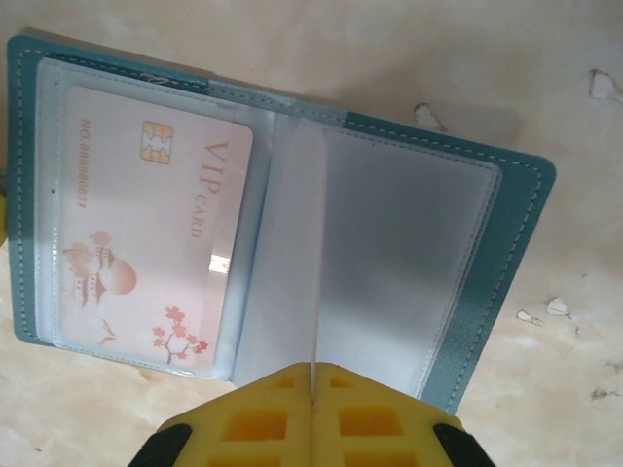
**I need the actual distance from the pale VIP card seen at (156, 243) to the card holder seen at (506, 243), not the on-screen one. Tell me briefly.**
Estimated: 11.0cm.

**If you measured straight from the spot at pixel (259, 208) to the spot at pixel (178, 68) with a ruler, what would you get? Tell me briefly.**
approx 4.8cm

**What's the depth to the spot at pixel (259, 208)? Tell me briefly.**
Close to 11.8cm.

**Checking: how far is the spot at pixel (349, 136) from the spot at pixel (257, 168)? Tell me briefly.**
Approximately 2.9cm.

